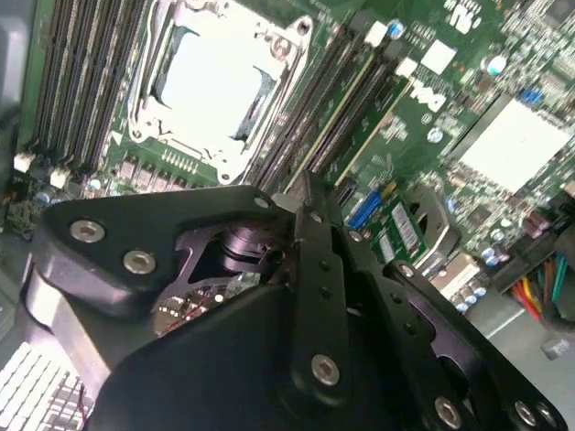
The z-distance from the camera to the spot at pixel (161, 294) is 7.3 cm.
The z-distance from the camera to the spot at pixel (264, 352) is 7.1 cm.
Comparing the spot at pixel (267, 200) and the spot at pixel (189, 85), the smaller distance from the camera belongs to the spot at pixel (267, 200).
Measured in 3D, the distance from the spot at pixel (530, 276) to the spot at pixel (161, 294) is 23.9 cm.
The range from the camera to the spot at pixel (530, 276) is 22.9 cm.
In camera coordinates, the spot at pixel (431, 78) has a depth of 18.7 cm.
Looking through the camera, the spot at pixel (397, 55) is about 16.9 cm away.
